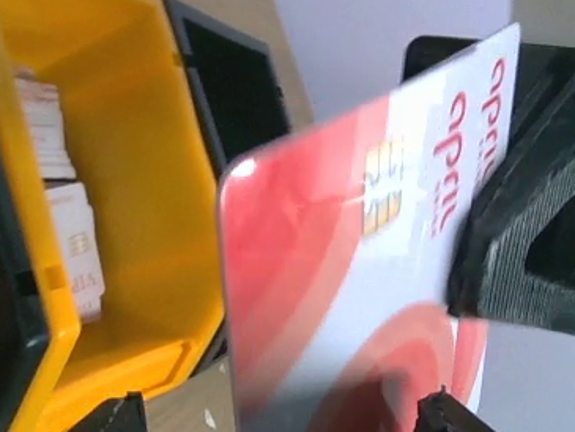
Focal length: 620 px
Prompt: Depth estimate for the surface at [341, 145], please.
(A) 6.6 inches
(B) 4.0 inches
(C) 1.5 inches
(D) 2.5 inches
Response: D

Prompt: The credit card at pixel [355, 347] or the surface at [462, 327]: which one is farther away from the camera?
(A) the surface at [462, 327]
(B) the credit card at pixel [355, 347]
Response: A

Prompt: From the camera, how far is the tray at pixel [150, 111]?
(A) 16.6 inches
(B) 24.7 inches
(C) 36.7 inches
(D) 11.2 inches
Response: D

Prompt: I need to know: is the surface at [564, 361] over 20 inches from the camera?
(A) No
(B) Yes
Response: B

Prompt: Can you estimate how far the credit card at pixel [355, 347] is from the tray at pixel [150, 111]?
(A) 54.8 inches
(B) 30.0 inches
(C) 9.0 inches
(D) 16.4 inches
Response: C

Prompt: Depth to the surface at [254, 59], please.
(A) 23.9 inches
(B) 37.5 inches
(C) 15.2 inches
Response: C

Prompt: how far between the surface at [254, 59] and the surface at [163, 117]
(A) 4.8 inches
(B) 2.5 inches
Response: A

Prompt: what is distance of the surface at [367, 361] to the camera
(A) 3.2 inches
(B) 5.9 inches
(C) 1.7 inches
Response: A

